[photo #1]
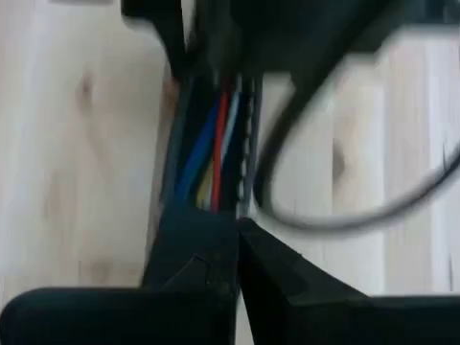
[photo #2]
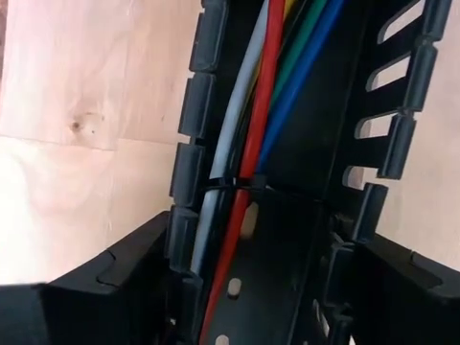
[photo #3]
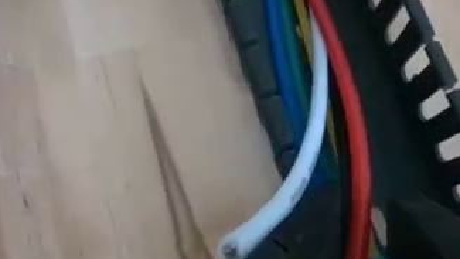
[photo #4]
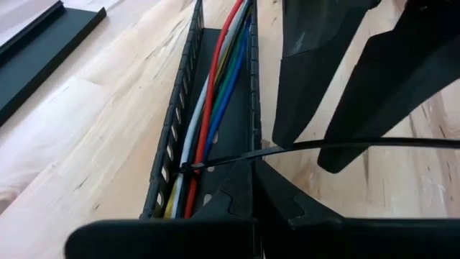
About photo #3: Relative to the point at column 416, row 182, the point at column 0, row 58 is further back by two centimetres.
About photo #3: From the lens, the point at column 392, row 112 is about fourteen centimetres away.
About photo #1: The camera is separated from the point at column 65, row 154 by eighteen centimetres.
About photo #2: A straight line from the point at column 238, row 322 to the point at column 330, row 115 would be seven centimetres long.
